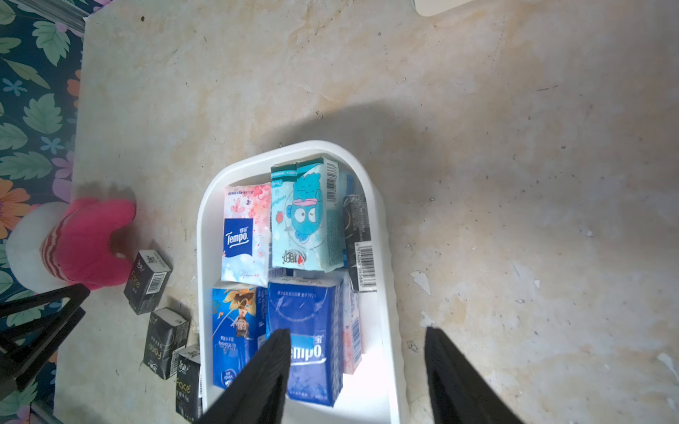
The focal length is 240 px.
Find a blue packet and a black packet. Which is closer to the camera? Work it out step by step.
Blue packet: at (305, 302), depth ≈ 16.1 cm
Black packet: at (149, 274), depth ≈ 29.7 cm
Depths: 16.1 < 29.7
Closer: blue packet
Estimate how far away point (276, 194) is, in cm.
17.7
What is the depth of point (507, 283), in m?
0.17
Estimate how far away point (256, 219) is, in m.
0.18
